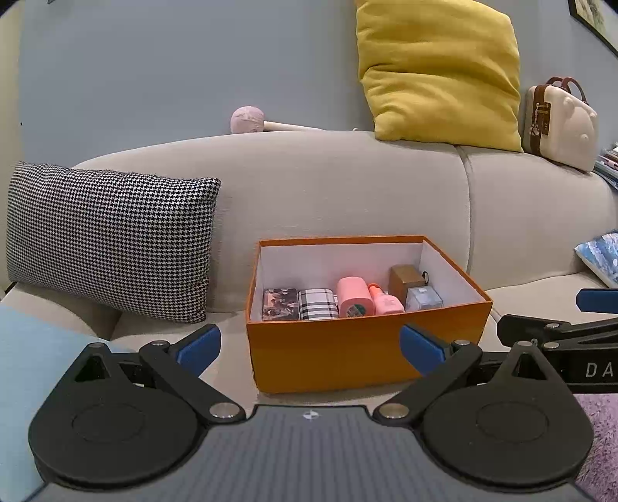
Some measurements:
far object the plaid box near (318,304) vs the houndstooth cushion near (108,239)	plaid box
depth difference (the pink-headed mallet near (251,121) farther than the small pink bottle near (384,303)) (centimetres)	13
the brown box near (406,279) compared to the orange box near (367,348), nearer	orange box
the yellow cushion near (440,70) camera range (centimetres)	45
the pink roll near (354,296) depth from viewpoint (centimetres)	41
